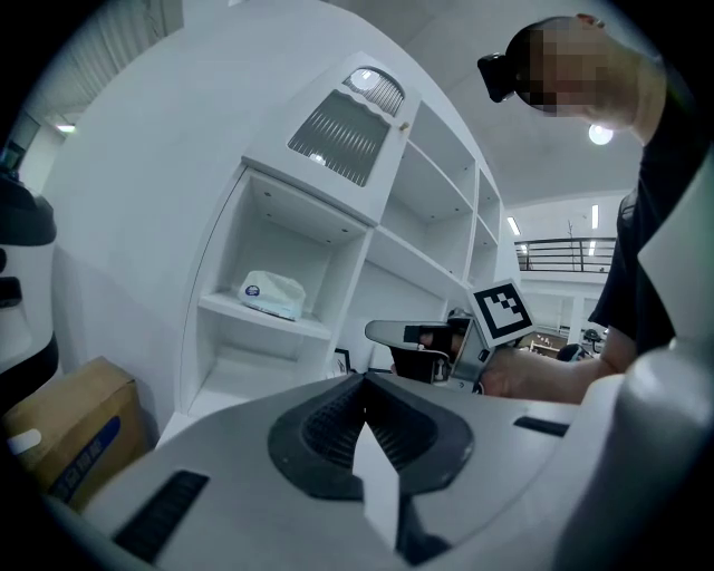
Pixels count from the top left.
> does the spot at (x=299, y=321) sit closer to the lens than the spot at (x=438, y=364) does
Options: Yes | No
No
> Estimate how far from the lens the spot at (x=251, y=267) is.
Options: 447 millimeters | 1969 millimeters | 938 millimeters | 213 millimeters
447 millimeters
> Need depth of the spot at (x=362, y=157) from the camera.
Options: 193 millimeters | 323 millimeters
323 millimeters
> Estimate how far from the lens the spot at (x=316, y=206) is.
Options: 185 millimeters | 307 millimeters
307 millimeters
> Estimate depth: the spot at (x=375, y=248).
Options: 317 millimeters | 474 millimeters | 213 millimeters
474 millimeters
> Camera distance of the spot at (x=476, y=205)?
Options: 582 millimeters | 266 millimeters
582 millimeters
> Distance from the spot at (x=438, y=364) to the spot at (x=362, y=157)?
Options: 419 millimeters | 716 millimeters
419 millimeters
